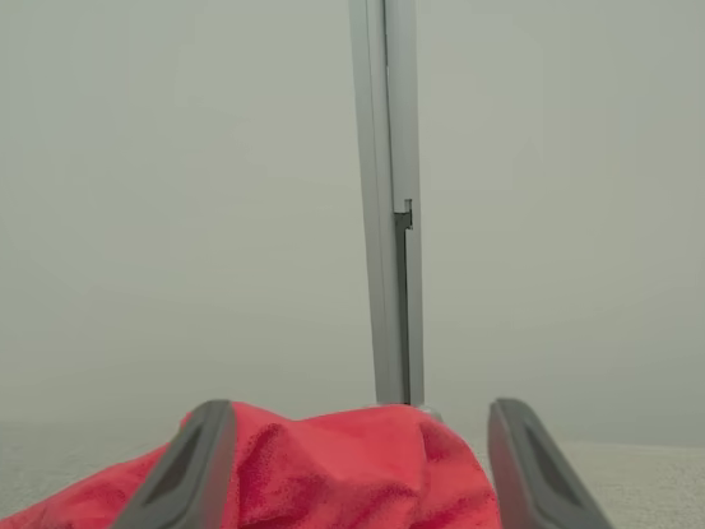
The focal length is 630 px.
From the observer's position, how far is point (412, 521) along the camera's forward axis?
250mm

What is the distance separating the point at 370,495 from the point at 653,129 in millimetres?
568

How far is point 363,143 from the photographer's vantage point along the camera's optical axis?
29.44 inches

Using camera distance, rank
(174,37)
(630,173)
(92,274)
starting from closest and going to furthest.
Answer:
(630,173) < (174,37) < (92,274)

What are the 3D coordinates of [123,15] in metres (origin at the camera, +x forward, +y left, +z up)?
(0.780, 0.268, 0.286)

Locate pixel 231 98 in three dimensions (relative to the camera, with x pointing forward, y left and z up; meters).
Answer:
(0.771, 0.142, 0.190)

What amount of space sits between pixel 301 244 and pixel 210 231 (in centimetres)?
12.0

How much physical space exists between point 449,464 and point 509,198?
456 millimetres

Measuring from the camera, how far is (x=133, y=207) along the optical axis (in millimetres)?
831

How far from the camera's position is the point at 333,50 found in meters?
0.734

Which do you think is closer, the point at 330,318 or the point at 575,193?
the point at 575,193

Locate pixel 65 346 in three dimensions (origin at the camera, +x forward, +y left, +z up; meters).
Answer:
(0.905, 0.417, -0.119)

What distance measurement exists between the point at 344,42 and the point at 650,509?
56.9 cm

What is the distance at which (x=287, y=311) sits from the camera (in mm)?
814

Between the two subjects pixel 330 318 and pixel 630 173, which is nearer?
pixel 630 173

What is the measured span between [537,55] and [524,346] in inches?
12.45

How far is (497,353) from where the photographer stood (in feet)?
2.493

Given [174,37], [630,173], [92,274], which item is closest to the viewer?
[630,173]

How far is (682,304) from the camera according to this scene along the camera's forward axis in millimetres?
694

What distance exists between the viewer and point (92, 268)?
0.865m

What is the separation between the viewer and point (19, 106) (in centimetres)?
83.7

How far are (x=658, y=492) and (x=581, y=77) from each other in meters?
0.456
